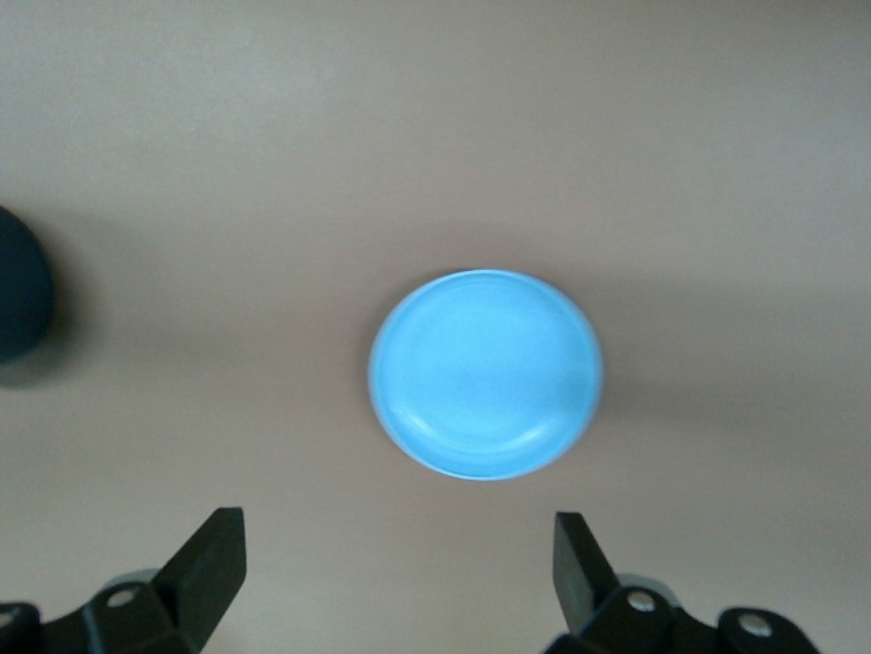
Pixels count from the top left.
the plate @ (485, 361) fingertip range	316 mm
